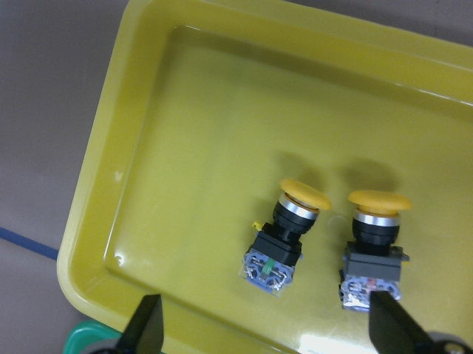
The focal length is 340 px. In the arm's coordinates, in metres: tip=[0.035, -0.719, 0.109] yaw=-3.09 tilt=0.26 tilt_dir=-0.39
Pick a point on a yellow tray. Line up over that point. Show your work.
Yellow tray: pixel (232, 96)
Going straight down, the gripper lands at: (282, 261)
Error right in the image ≈ -0.038 m
Error up in the image ≈ 0.120 m
Image right, in the arm's axes = (cos(yaw), sin(yaw)) = (cos(-3.09), sin(-3.09)) = (-0.999, -0.052)
Image up, in the arm's axes = (-sin(yaw), cos(yaw)) = (0.052, -0.999)
Move = error right · image right + error up · image up = -0.038 · (-0.999, -0.052) + 0.120 · (0.052, -0.999) = (0.044, -0.118) m
Target = tip + move = (0.035, -0.719) + (0.044, -0.118) = (0.079, -0.837) m
Distance to move = √(0.044² + (-0.118)²) = 0.126 m
Already lined up (within 0.02 m)? 0.126 ≥ 0.02, so no
